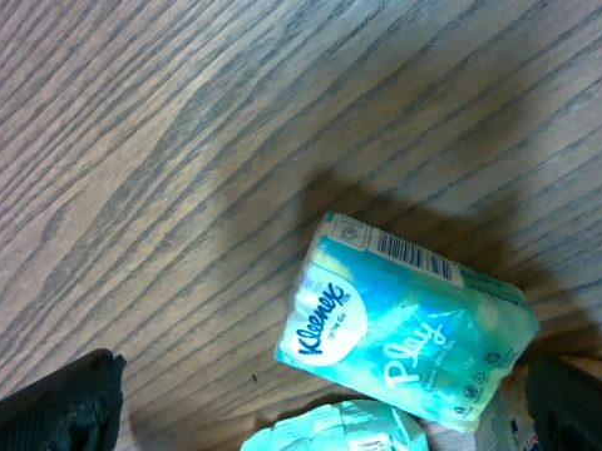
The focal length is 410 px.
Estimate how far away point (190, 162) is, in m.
0.15
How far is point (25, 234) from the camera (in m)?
0.17
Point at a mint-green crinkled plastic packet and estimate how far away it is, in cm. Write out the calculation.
Position in the image: (408, 327)
Edge pixels: (297, 281), (509, 370)
Size in the image = sqrt((509 - 297)^2 + (370 - 281)^2) = 230 px
True size: about 7.4 cm
Distance = focal length * true size / size in the image = 410 * 7.4 / 230 = 13.2 cm
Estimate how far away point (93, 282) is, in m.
0.18
